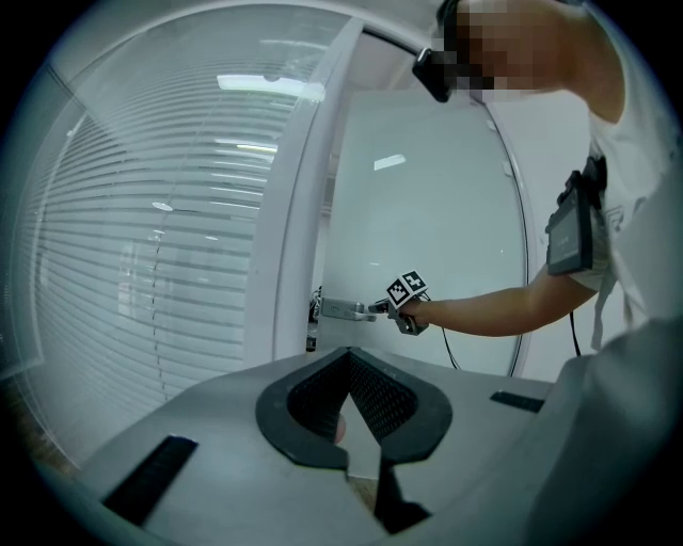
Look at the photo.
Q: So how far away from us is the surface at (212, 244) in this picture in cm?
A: 15.8 centimeters
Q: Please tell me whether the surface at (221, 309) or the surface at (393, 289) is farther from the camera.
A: the surface at (393, 289)
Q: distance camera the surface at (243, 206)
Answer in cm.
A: 16.6 centimeters
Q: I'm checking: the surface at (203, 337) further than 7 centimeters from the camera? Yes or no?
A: yes
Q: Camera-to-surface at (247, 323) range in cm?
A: 16.8 centimeters
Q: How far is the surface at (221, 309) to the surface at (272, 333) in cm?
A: 6.8 centimeters
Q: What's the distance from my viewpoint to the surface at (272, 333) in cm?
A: 17.0 centimeters
